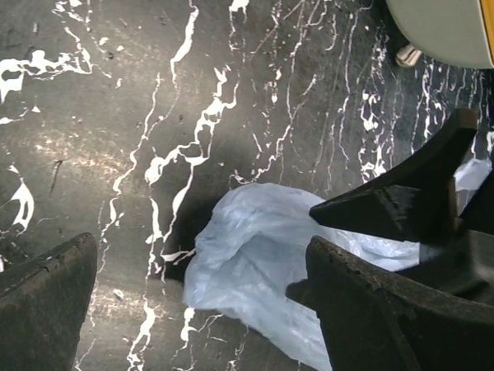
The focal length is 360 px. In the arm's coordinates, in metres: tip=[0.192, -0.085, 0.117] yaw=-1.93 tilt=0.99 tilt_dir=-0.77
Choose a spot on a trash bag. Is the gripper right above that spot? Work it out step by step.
Trash bag: at (252, 242)
Spot straight below the gripper: (119, 226)
Gap right in the picture ≈ 0.082 m
Gap up in the picture ≈ -0.011 m
Picture right, in the arm's axes = (cos(yaw), sin(yaw)) = (cos(-1.93), sin(-1.93)) = (-0.352, -0.936)
Picture up, in the arm's axes = (-sin(yaw), cos(yaw)) = (0.936, -0.352)
Move = gap right · picture right + gap up · picture up = 0.082 · (-0.352, -0.936) + (-0.011) · (0.936, -0.352) = (-0.039, -0.073) m
Target = tip + move = (0.192, -0.085) + (-0.039, -0.073) = (0.153, -0.158) m
Distance to move = √((-0.039)² + (-0.073)²) = 0.083 m
Lined up (within 0.02 m)? 0.083 ≥ 0.02, so no
